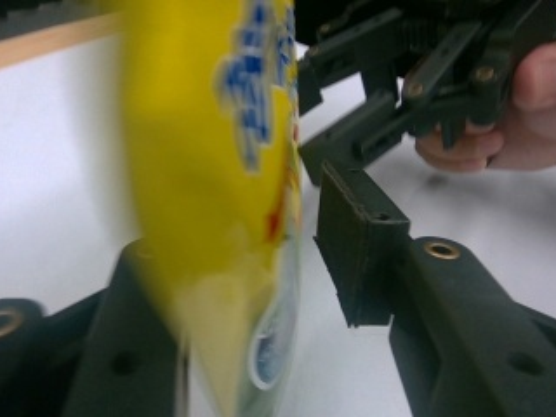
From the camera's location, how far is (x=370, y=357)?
17.5 cm

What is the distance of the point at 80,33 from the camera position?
1.353ft

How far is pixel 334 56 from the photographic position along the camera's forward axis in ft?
0.631

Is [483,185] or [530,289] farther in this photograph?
[483,185]

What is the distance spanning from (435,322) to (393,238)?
20mm

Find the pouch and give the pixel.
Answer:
(221, 191)

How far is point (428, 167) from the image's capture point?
0.979ft

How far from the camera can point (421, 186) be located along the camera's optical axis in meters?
0.278

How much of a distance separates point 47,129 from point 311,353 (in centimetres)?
23.1

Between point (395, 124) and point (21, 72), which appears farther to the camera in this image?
point (21, 72)

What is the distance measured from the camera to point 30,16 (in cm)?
191.3

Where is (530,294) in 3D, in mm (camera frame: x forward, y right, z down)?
(221, 141, 48)

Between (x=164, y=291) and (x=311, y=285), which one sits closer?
(x=164, y=291)

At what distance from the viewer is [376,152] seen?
0.154 m

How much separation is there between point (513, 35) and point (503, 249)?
141 millimetres

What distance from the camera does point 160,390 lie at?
0.046 meters

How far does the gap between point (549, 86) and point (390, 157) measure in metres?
0.139

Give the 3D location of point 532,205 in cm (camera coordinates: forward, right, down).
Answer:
(28.5, 18.3, -0.2)
